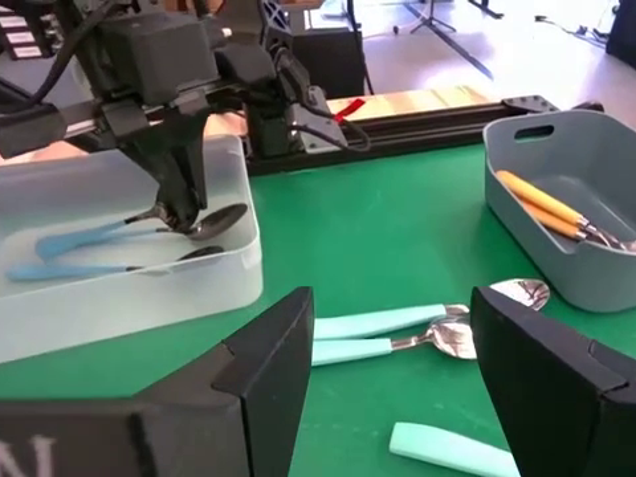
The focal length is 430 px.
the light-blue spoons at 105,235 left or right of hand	left
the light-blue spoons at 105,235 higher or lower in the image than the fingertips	higher
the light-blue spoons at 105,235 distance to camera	40.7 cm
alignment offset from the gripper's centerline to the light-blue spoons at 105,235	left: 25.5 cm; down: 8.8 cm
